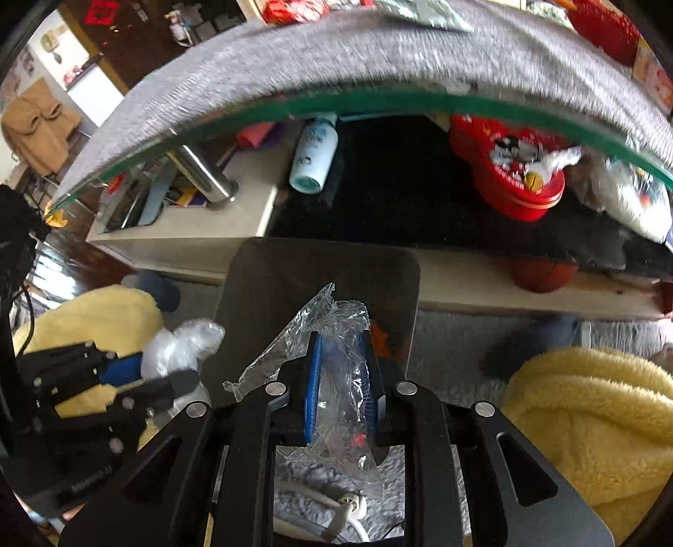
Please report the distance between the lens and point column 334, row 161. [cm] ~30.0 centimeters.
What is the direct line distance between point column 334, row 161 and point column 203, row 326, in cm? ~24.5 centimeters.
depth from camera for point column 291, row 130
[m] ~0.335 meters.
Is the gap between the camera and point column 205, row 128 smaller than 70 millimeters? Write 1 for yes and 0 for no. 0
